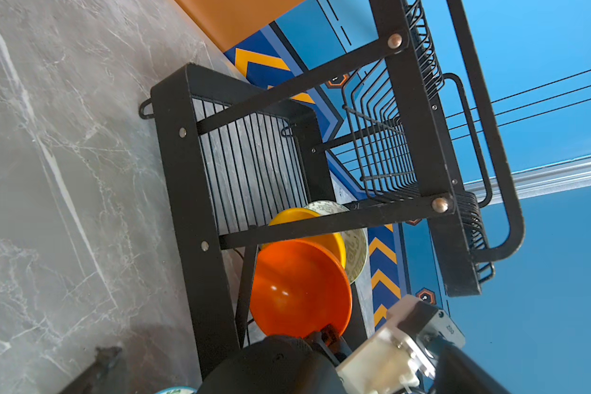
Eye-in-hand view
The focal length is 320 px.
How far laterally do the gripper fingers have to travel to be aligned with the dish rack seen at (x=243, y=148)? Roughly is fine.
left: 2 inches
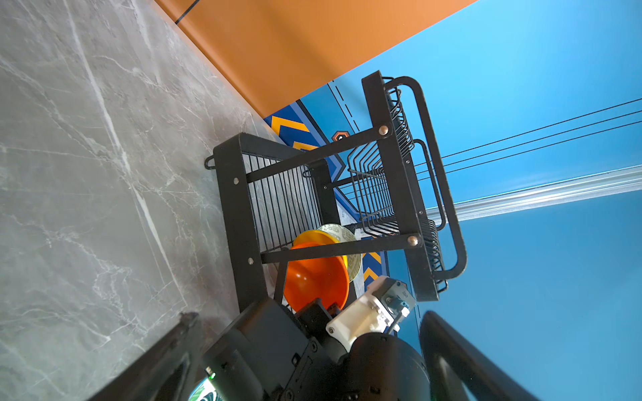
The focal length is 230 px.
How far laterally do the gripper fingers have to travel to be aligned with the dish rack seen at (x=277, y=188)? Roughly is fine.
left: 3 inches
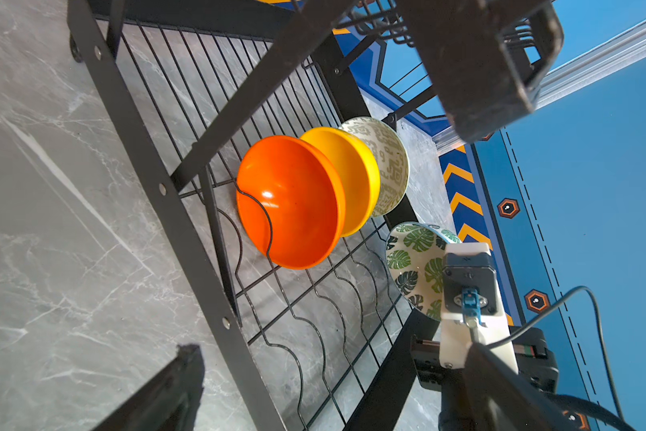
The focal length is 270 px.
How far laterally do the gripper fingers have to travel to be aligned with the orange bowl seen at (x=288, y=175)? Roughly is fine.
left: 2 inches
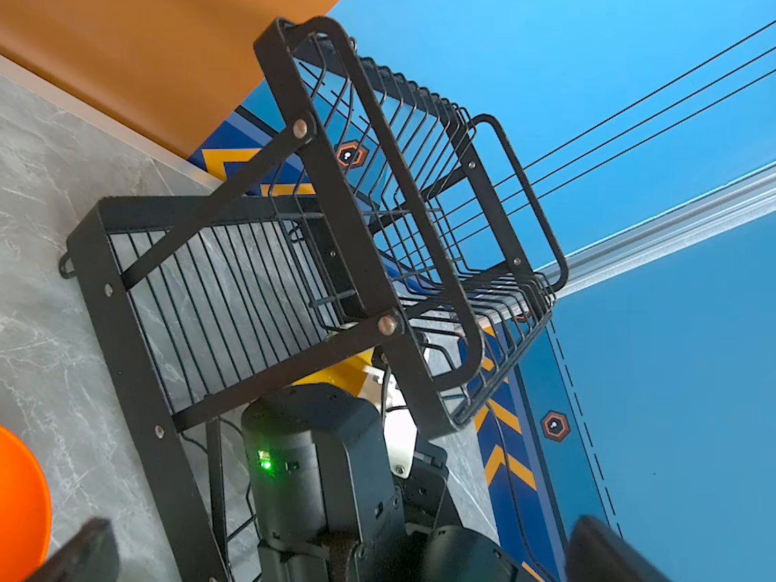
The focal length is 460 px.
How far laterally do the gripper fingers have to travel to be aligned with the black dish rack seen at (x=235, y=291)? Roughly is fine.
left: 5 inches
